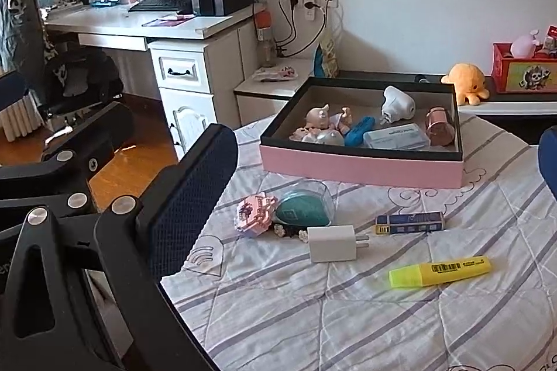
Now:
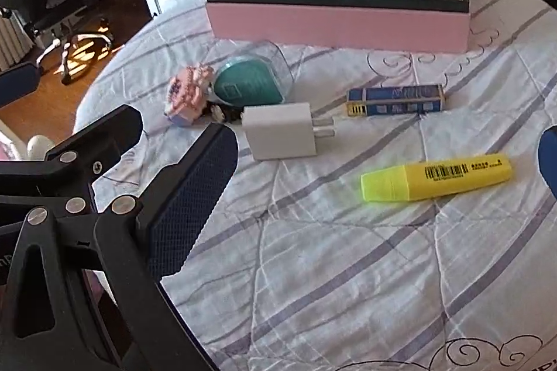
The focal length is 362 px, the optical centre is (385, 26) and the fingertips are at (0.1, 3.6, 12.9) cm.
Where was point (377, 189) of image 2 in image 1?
[400, 279]
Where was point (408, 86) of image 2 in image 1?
[419, 214]
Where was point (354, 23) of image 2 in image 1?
[376, 168]
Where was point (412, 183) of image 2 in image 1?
[423, 275]
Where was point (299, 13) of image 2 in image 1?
[334, 158]
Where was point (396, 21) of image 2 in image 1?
[408, 167]
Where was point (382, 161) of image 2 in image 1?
[403, 262]
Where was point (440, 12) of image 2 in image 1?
[441, 161]
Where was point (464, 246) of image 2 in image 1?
[459, 312]
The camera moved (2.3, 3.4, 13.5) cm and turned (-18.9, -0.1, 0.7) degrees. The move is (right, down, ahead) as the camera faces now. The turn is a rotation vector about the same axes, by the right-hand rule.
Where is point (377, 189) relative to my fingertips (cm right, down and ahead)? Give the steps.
Match in image 1: (400, 279)
Lens distortion: too large to triangulate
Depth ≈ 21.6 cm
Right of the camera ≈ -0.5 cm
Down from the camera ≈ 10.5 cm
Offset = (right, down, depth) - fingertips = (-0.5, 10.5, 21.6) - (0.1, 3.6, 12.9) = (-0.6, 6.9, 8.7) cm
Between the fingers? no
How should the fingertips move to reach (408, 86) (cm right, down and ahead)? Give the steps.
Match in image 1: (419, 214)
Lens distortion: too large to triangulate
Depth ≈ 29.7 cm
Right of the camera = (x - centre x) · depth / focal length = (408 - 385) · 29.7 / 362 = 1.9 cm
Down from the camera = (y - centre y) · depth / focal length = (86 - 26) · 29.7 / 362 = 4.9 cm
Offset = (right, down, depth) - fingertips = (1.9, 4.9, 29.7) - (0.1, 3.6, 12.9) = (1.8, 1.3, 16.8) cm
Between the fingers? no
